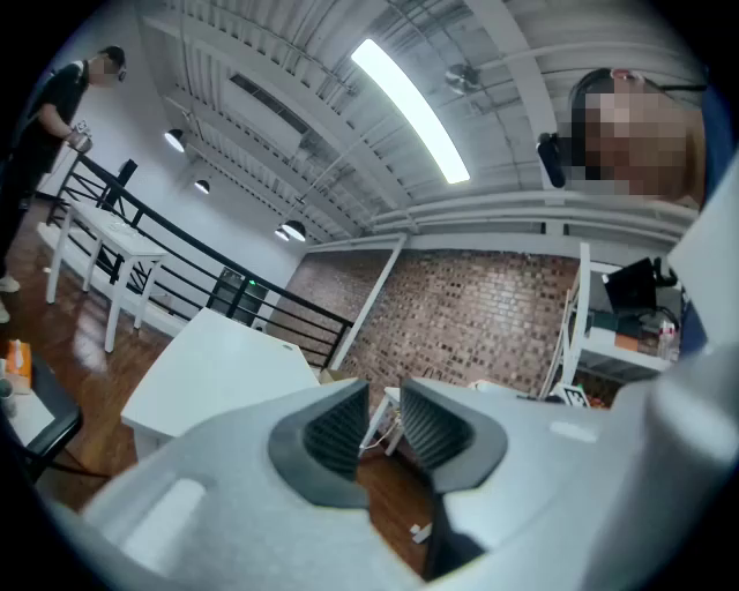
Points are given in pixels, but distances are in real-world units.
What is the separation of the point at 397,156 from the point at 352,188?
0.920 meters

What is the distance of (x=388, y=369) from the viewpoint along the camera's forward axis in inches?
66.93

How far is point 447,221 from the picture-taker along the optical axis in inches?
69.44

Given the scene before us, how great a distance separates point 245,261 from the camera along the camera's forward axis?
4.279 meters

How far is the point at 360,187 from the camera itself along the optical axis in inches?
94.44

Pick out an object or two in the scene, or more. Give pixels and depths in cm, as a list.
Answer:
- table (219,364): 41.4 cm

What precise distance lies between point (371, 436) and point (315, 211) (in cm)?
428.5

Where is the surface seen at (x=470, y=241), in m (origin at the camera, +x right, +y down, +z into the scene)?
(1.064, -0.561, 1.743)

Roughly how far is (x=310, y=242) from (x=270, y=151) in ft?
10.752

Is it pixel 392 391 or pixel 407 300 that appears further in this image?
pixel 407 300

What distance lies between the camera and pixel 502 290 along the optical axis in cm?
130.4

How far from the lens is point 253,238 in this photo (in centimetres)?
430.4

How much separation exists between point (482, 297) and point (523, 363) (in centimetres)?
64.8

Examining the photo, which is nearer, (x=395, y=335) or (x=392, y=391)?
(x=392, y=391)

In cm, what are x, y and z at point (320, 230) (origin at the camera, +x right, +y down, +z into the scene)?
(-147.6, -171.7, 452.6)

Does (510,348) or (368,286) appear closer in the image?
(510,348)

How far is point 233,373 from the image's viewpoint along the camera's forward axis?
0.424 meters

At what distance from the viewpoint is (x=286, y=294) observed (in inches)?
67.97
